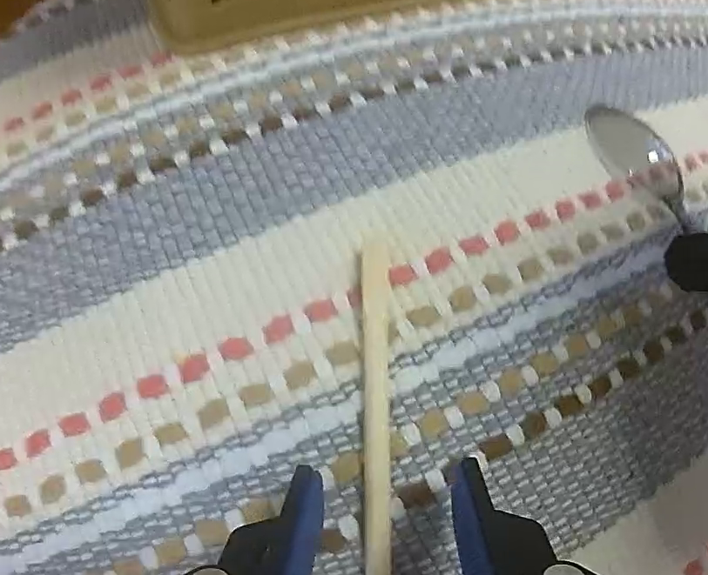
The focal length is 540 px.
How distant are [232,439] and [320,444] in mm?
23

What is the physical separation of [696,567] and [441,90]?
0.188 m

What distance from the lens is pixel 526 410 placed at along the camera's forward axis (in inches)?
5.58

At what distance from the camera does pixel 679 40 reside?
9.22 inches

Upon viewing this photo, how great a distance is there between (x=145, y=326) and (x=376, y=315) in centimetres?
6.5

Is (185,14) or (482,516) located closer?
(482,516)

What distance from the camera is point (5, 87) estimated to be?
181 millimetres

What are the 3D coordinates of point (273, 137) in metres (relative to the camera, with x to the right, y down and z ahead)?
(-0.027, -0.051, 0.174)

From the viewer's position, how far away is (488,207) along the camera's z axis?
169mm

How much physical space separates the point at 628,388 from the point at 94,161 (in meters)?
0.190

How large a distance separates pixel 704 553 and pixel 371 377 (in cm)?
11.9

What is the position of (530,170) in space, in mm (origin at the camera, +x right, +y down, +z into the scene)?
(61, -42, 178)

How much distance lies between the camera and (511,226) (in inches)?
6.56

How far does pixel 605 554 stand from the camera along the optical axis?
125 millimetres

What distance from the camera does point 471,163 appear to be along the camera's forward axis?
177mm

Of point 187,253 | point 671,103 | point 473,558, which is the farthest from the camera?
point 671,103

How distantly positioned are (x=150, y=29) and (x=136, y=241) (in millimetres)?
107

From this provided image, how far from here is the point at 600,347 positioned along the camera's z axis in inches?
5.96

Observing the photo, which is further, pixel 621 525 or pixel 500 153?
pixel 500 153

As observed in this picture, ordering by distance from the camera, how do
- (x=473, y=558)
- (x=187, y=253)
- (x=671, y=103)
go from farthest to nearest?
(x=671, y=103)
(x=187, y=253)
(x=473, y=558)

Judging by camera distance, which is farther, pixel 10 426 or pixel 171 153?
pixel 171 153

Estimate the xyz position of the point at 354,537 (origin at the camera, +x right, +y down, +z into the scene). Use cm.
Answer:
(0.0, 6.3, 12.4)

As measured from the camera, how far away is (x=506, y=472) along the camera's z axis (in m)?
0.134
